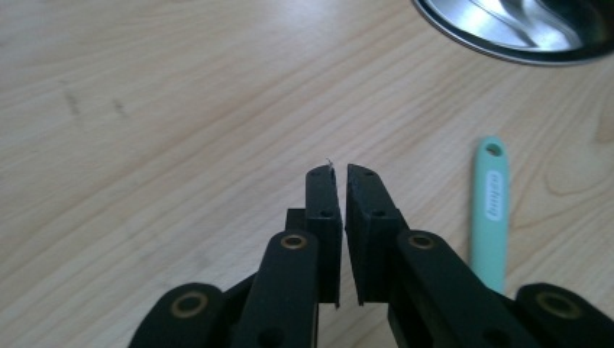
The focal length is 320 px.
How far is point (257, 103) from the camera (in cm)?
17.1
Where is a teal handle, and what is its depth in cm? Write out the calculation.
Location: (491, 170)
Endpoints: (472, 213), (506, 215)
Span in the image = √((506 - 472)² + (215 - 213)²) = 34 px
Actual span ≈ 1.4 cm
Depth = focal length · actual span / span in the image = 320 · 1.4 / 34 = 13.2 cm
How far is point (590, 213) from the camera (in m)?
0.139
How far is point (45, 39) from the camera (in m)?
0.196
